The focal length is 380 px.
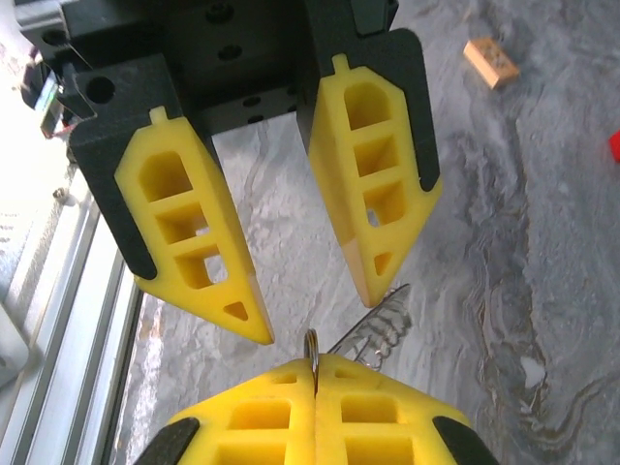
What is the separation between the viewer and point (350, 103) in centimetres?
9.4

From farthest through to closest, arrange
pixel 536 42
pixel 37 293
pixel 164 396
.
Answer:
pixel 536 42 → pixel 37 293 → pixel 164 396

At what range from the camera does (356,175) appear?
9.4 cm

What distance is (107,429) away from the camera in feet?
0.801

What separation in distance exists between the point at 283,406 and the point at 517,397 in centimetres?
26.5

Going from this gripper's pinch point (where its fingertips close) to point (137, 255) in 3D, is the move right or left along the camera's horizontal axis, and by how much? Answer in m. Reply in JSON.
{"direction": "left", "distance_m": 0.043}

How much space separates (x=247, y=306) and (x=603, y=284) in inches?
13.41

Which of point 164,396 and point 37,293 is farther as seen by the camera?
point 37,293

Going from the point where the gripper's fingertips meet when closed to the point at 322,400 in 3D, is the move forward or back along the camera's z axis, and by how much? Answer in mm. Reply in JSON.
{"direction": "back", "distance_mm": 24}

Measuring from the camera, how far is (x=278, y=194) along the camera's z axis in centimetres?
32.8

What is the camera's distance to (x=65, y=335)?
0.875 ft

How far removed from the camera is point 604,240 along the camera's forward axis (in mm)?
332

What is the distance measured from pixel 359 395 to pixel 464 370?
0.784 feet

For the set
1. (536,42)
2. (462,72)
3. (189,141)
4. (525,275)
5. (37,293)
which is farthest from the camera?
(536,42)

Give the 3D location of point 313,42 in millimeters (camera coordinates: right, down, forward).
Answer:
(0, -44, 87)

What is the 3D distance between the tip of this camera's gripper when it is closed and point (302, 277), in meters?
0.204

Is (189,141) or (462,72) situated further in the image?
(462,72)

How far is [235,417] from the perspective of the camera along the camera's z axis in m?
0.069

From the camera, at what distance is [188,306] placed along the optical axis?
94mm

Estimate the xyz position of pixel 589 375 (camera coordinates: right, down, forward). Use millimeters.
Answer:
(208, 107, 281)

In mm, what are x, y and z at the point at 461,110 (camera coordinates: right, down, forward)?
(155, -126, 387)

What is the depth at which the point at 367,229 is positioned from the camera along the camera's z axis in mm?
97

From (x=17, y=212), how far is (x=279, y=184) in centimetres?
21.3

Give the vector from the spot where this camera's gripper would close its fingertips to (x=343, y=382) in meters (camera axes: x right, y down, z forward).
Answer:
(0.005, -0.005, -0.016)

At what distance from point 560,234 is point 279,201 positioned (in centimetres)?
24.9

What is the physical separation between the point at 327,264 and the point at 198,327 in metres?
0.109
